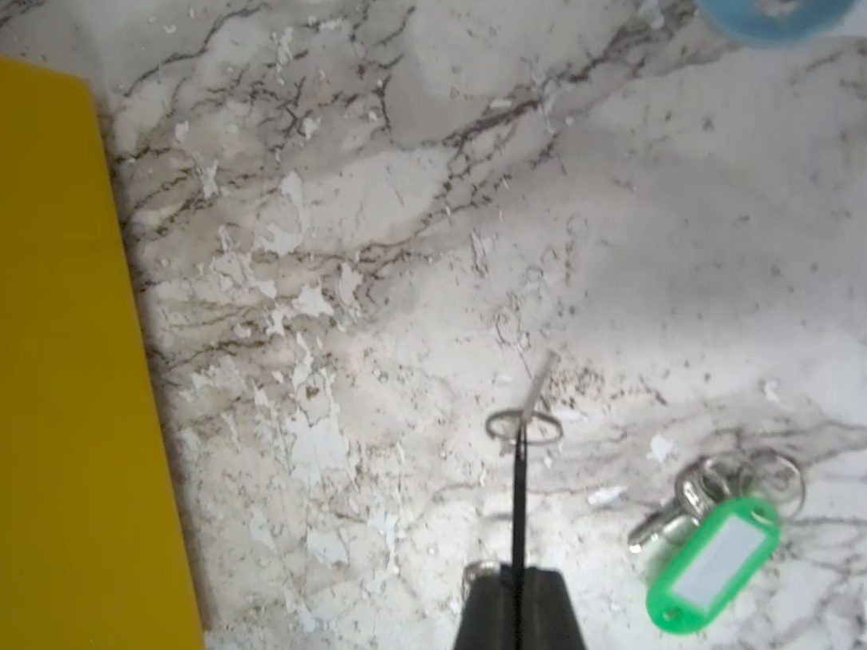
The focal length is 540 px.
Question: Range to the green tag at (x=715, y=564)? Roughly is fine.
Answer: Roughly 16 cm from the viewpoint.

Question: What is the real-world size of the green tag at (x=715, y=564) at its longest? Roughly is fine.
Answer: close to 5 cm

